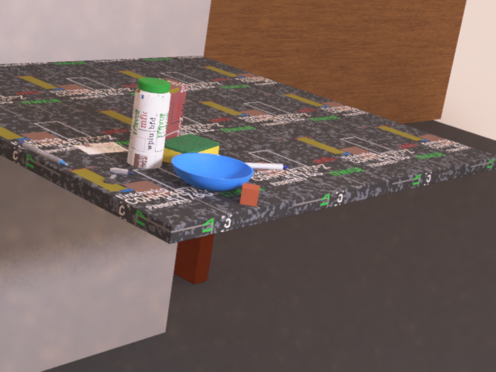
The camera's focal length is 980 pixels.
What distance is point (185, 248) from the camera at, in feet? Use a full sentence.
Relative to the camera, point (185, 248) sits at a depth of 11.2 ft.

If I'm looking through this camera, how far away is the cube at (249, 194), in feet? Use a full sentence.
The depth at the cube at (249, 194) is 5.2 ft.

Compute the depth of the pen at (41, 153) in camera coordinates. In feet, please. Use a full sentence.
The pen at (41, 153) appears at a camera distance of 5.5 ft.

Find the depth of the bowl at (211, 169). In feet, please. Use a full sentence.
In this image, the depth of the bowl at (211, 169) is roughly 5.6 ft.

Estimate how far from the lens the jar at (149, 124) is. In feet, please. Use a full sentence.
The jar at (149, 124) sits 5.4 ft from the camera.

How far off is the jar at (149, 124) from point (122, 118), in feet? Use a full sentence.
Point (122, 118) and the jar at (149, 124) are 1.1 ft apart.

